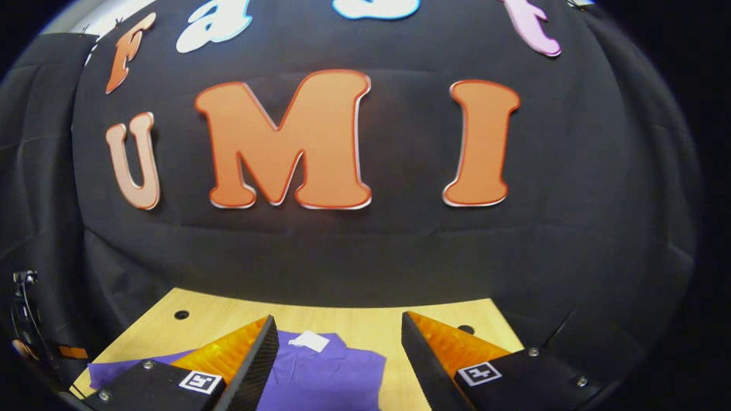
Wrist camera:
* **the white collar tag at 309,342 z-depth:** 52 centimeters
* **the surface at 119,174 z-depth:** 45 centimeters
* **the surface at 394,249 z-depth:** 58 centimeters
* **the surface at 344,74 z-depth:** 40 centimeters
